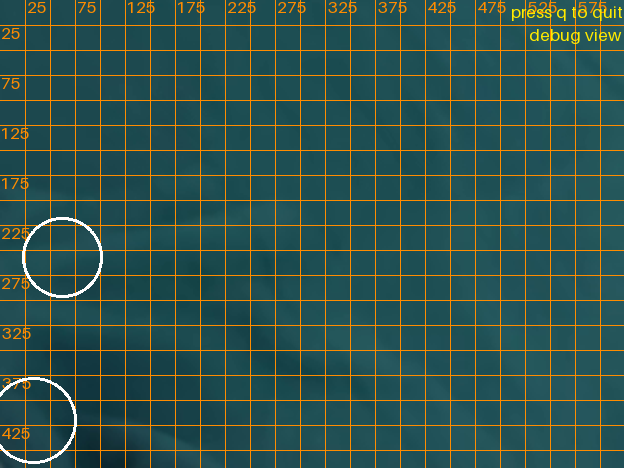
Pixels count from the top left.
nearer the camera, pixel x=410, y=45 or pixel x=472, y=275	pixel x=472, y=275
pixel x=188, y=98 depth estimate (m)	0.378
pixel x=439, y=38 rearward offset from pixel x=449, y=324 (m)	0.121
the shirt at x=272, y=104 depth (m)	0.392
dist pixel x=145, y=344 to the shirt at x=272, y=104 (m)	0.134
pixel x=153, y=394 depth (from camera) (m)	0.275
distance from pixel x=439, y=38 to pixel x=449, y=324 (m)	0.159
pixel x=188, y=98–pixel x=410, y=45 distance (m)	0.110
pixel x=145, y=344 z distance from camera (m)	0.280
